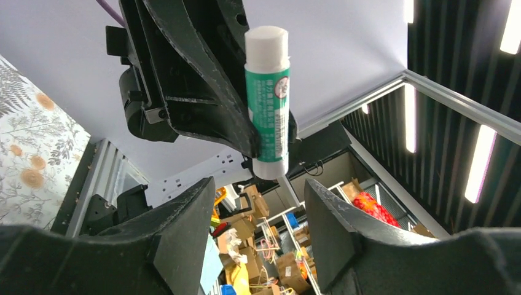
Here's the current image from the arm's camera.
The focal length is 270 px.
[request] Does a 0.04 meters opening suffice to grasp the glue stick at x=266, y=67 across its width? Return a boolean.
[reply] True
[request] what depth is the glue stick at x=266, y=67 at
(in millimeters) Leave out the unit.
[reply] 108
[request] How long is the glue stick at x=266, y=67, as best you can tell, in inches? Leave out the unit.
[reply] 3.0
